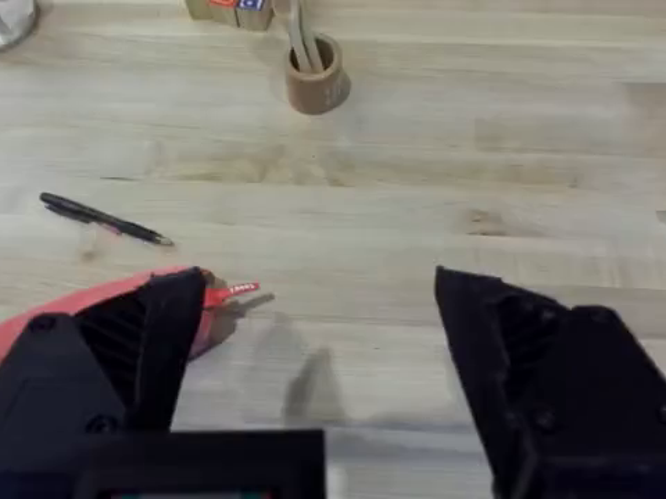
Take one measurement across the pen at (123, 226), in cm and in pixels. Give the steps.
Physical size ≈ 14.2 cm
Opposite edges: (40, 199), (172, 243)
Apparent size = √((172 - 40)² + (243 - 199)²) = 139 px
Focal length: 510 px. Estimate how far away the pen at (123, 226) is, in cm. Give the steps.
Distance = focal length × physical size / apparent size = 510 × 14.2 / 139 = 52.1 cm
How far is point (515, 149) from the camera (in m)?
0.515
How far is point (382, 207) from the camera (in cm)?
49.8
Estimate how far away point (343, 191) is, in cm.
50.5
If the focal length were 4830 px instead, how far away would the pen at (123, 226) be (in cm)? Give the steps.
Distance = focal length × physical size / apparent size = 4830 × 14.2 / 139 = 493.4 cm
